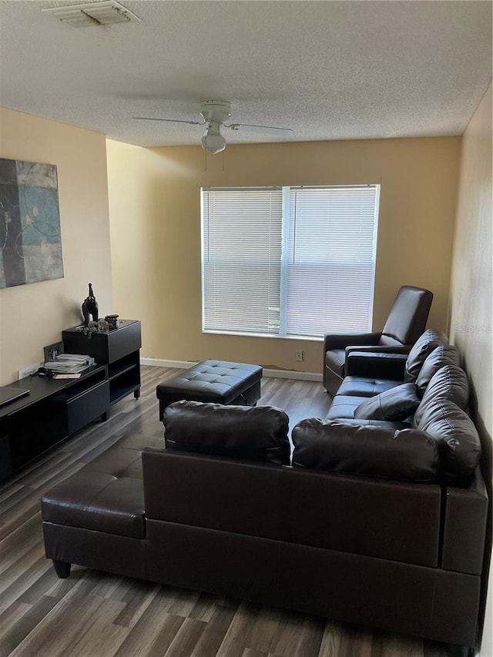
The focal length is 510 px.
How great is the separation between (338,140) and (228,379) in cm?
262

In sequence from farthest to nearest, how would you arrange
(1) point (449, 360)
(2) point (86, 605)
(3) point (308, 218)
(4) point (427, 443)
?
(3) point (308, 218)
(1) point (449, 360)
(2) point (86, 605)
(4) point (427, 443)

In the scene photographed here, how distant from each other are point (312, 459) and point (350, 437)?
18cm

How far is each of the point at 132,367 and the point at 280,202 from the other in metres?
2.26

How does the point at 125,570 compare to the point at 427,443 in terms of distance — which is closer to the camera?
the point at 427,443

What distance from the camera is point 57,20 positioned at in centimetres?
205

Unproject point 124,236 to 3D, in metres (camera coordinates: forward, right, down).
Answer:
(5.91, -1.41, -1.06)

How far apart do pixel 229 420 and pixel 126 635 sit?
0.97 m

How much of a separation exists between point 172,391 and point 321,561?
84.8 inches

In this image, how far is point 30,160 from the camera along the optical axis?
153 inches

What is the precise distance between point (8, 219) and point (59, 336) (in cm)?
109

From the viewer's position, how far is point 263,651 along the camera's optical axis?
6.60ft

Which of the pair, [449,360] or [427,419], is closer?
[427,419]

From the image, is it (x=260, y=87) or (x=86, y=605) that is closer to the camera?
(x=86, y=605)

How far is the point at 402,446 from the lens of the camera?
74.0 inches

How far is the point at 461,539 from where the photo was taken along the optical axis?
1824 millimetres

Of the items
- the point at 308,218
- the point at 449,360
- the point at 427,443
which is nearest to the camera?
the point at 427,443

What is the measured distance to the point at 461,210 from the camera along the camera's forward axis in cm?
418

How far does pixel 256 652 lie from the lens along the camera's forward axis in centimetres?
201

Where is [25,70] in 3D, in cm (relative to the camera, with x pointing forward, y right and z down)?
(272, -118, -137)

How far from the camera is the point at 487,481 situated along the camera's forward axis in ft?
6.53

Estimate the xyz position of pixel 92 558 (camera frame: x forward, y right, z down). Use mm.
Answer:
(2346, -703, 1050)

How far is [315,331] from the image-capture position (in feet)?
18.0
